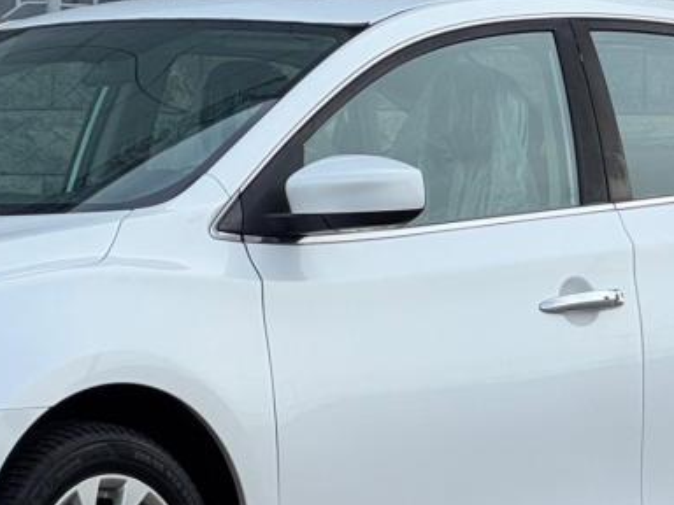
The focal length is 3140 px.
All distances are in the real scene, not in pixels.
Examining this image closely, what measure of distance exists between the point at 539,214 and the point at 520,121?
0.25 metres

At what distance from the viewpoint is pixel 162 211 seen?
20.3 feet

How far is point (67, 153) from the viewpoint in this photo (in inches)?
258

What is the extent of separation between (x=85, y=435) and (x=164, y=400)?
9.0 inches

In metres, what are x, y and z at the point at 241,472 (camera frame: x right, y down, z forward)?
(-0.19, 0.43, 6.14)

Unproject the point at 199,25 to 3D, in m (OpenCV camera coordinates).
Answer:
(-0.31, -0.50, 7.01)

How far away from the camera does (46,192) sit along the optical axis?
6375 millimetres

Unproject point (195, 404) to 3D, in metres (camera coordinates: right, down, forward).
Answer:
(-0.27, 0.29, 6.05)

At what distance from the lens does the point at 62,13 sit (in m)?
7.51

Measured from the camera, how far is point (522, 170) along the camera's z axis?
689 centimetres

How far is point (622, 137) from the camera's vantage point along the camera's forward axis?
710 cm

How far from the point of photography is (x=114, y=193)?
20.7 ft

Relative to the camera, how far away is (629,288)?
6.87 metres

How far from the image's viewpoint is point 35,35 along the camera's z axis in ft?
24.0
